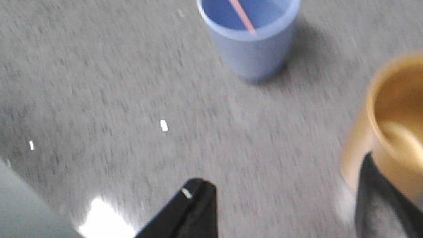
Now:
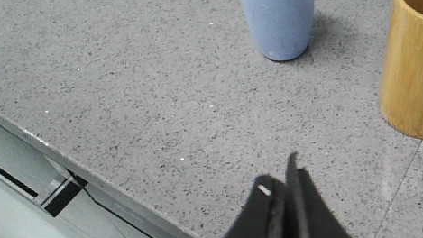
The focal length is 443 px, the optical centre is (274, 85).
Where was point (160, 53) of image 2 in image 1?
[119, 43]
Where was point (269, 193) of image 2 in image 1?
on the gripper
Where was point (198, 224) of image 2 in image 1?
out of view
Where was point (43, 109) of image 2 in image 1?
out of view
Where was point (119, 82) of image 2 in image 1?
[70, 75]
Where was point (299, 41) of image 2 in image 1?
[270, 68]
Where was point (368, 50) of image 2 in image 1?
[345, 81]
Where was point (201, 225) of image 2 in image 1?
out of view
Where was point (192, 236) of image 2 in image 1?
out of view
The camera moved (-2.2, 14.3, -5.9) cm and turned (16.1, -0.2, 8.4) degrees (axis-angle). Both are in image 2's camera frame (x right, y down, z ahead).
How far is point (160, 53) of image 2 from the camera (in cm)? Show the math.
Match in image 1: (119, 43)
Lens distortion: small
With the camera's turn undone = (119, 43) rotated by (-16.1, 0.2, -8.4) degrees = (122, 192)
Disparity in y = 192 − 53 = 139 px
Pixels from centre = 192 − 85 = 107 px
Depth = (focal length × move down − pixels from centre × move ahead) / disparity = (443 × 14.3 − 107 × (-5.9)) / 139 = (6334.9 − (-631.3)) / 139 = 6966.2 / 139 = 50.1 cm
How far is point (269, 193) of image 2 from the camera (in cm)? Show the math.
Match in image 1: it moves with the camera, so can't triangulate
Estimated depth ≈ 10.0 cm
